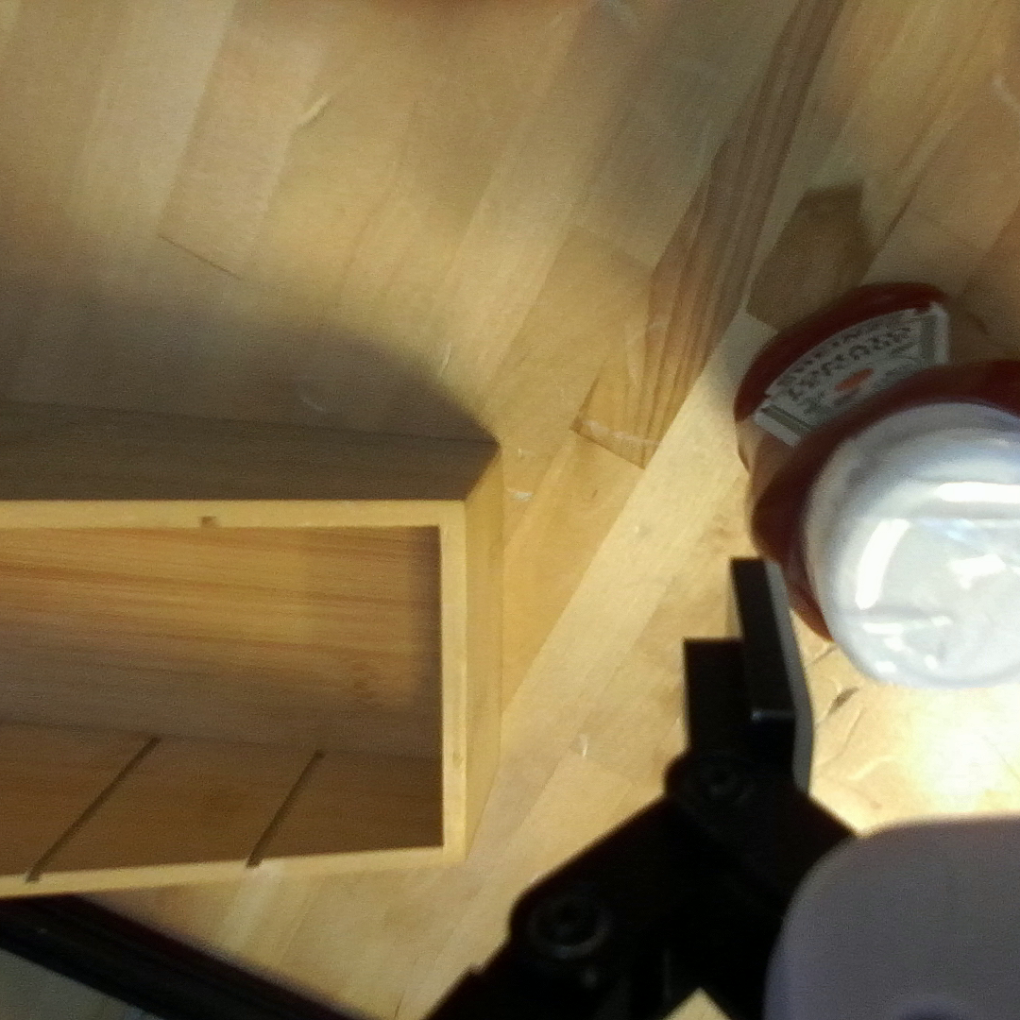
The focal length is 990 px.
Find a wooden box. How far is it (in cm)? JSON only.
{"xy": [127, 646], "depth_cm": 35.3}
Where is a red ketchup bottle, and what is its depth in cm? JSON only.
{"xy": [932, 525], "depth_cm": 17.2}
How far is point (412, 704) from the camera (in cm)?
35.6
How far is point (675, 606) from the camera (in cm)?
34.5
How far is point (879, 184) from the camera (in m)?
0.293
